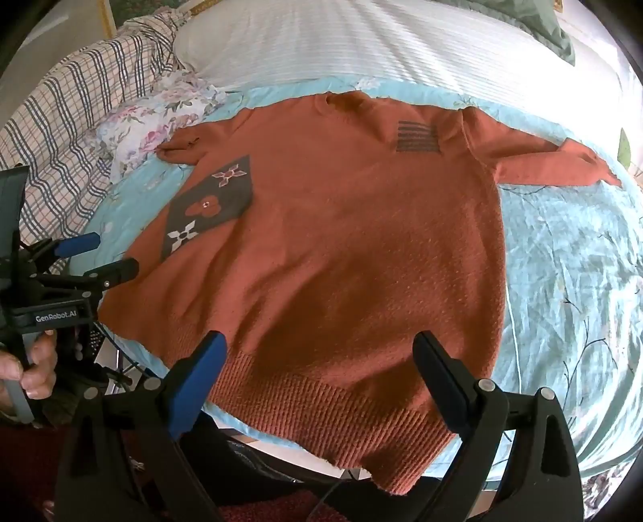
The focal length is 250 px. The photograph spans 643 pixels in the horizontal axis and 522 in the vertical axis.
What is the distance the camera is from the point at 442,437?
9.5 cm

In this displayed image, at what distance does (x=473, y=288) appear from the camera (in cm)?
15.7

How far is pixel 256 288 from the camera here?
0.628 ft

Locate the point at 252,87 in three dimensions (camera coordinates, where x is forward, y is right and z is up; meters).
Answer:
(0.553, -0.196, 0.514)

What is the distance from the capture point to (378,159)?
0.962 ft

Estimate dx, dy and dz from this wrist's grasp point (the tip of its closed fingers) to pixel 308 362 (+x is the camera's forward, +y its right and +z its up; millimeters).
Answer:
(15, -9, -23)

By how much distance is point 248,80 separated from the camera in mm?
539

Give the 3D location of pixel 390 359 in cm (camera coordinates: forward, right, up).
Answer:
(13.5, 4.1, -5.5)

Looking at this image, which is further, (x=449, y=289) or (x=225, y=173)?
(x=225, y=173)

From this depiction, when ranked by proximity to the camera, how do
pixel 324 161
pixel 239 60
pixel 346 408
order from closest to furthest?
pixel 346 408 < pixel 324 161 < pixel 239 60

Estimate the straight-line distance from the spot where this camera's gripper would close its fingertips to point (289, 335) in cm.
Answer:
4.2

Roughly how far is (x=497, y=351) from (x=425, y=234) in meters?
0.118

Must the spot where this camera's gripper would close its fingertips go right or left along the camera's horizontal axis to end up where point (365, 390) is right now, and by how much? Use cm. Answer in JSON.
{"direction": "right", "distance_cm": 2.5}

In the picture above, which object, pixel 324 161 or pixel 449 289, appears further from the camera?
pixel 324 161

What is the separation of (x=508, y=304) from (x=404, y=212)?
5.08 inches

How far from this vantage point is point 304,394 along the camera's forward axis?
13.2 cm

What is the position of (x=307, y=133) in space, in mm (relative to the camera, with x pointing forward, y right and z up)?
(355, -22, 213)

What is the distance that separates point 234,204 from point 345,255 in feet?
0.508

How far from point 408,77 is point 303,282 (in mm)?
537

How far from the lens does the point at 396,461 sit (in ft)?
0.325

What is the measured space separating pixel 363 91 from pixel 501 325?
49.4 cm

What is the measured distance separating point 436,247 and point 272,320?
0.143 metres

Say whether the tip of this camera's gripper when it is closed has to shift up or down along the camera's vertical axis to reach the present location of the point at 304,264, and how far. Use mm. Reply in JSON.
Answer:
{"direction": "up", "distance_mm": 38}

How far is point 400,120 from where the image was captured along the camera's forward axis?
341 mm

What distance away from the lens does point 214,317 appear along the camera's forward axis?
0.571ft

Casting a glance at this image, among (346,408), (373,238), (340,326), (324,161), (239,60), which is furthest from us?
(239,60)

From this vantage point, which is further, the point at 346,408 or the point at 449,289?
the point at 449,289
